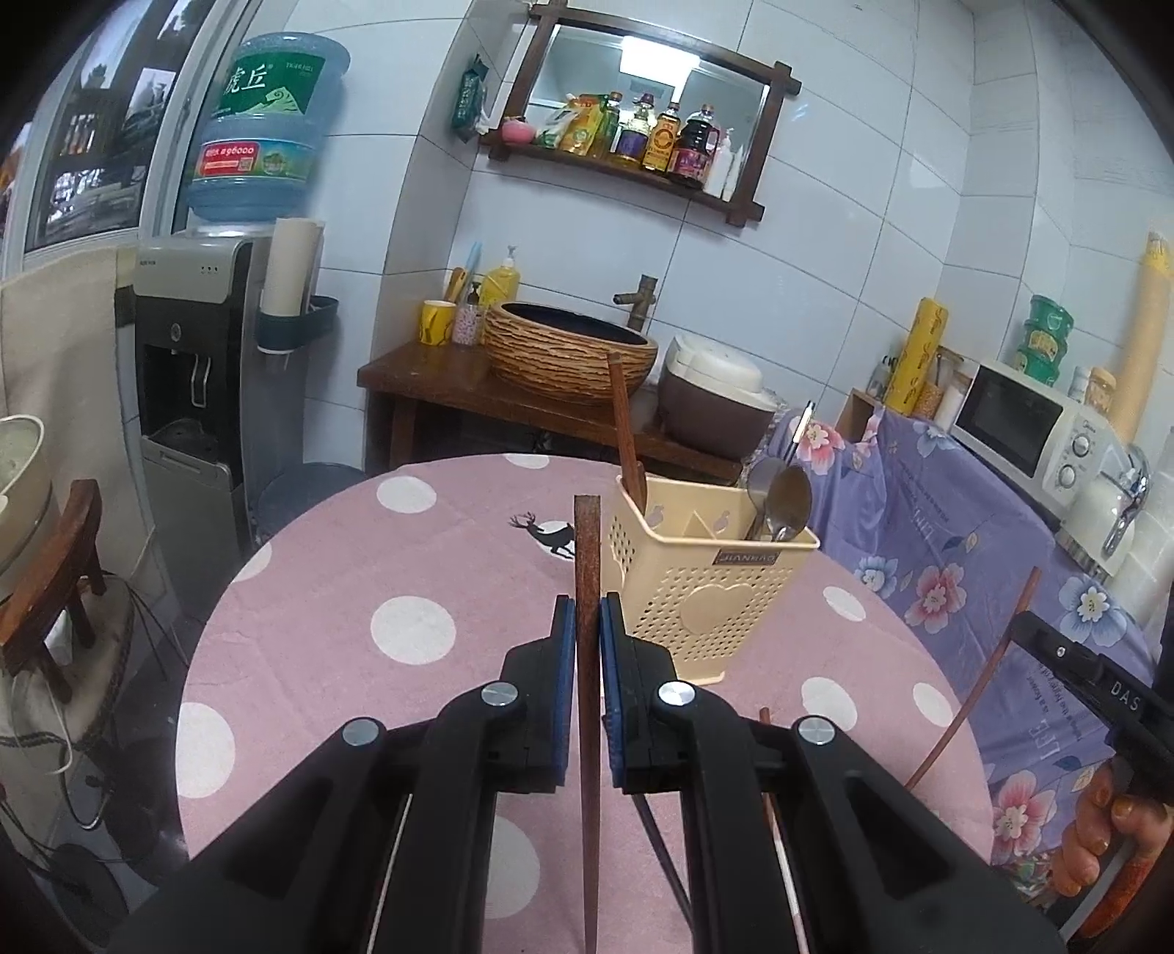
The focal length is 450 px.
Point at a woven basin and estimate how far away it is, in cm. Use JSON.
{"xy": [569, 353], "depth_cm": 80.6}
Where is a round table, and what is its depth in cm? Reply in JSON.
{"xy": [412, 558], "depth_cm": 39.4}
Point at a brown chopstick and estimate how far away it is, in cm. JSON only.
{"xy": [588, 558], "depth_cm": 12.0}
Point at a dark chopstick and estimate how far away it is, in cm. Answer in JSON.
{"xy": [657, 845], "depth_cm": 21.4}
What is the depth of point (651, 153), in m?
0.886
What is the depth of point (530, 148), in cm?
88.8
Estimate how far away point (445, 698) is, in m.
0.279
